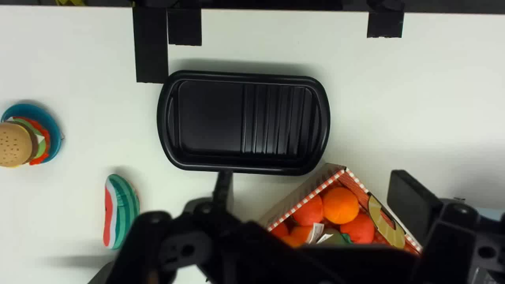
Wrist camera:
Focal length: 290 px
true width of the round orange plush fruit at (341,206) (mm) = 53
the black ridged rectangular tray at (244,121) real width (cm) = 15.1
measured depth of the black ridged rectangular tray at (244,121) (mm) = 452
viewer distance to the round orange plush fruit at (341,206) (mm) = 437
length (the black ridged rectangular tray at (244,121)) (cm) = 25.8
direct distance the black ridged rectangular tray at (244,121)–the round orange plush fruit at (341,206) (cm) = 19.5
